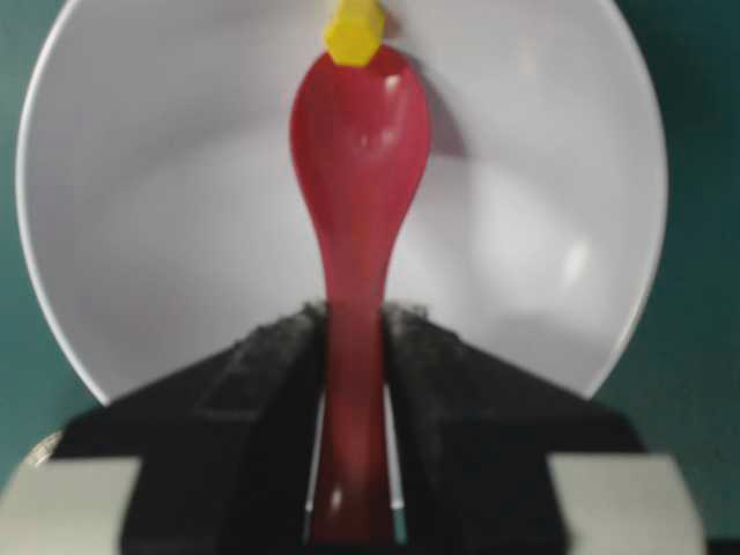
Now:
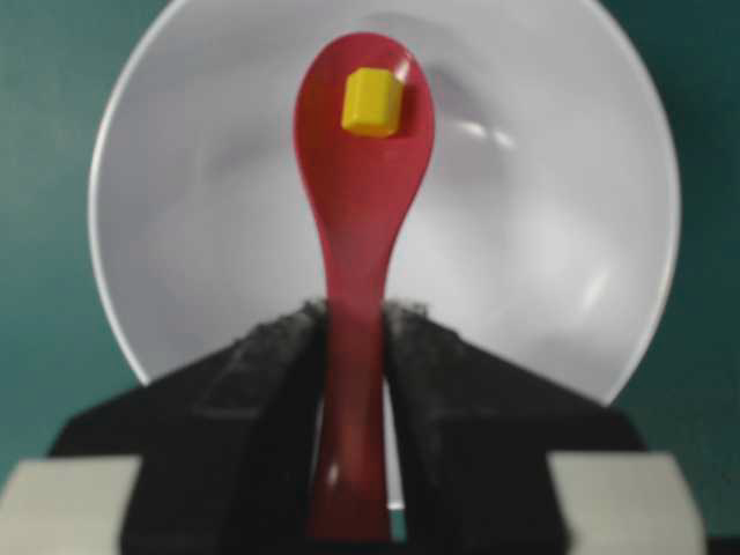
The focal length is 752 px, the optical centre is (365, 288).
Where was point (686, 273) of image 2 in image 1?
[676, 238]
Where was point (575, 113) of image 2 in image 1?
[553, 71]
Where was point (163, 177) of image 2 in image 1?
[101, 145]
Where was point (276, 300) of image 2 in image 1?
[234, 273]
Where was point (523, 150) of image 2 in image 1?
[498, 109]
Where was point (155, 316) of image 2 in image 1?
[98, 299]
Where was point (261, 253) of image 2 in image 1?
[217, 223]
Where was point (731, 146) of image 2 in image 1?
[730, 98]
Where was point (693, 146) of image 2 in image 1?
[688, 98]
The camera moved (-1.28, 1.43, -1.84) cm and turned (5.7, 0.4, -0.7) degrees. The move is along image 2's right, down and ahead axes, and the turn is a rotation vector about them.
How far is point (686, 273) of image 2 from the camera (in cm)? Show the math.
Same point in image 1: (676, 238)
Lens distortion: small
Corrected for the turn = (676, 238) rotated by (-5.7, -0.4, 0.7) degrees = (670, 317)
Disparity in y = 317 − 273 = 44 px
Pixels from centre = 317 − 288 = 29 px
Depth = (focal length × move down − pixels from centre × move ahead) / disparity = (752 × 1.43 − 29 × (-1.84)) / 44 = (1075.36 − (-53.36)) / 44 = 1128.72 / 44 = 25.7 cm
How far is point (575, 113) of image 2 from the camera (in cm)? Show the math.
Same point in image 1: (553, 71)
Lens distortion: small
Corrected for the turn = (553, 71) rotated by (-5.7, -0.4, 0.7) degrees = (545, 153)
Disparity in y = 153 − 113 = 40 px
Pixels from centre = 153 − 288 = -135 px
Depth = (focal length × move down − pixels from centre × move ahead) / disparity = (752 × 1.43 − (-135) × (-1.84)) / 40 = (1075.36 − 248.4) / 40 = 826.96 / 40 = 20.7 cm
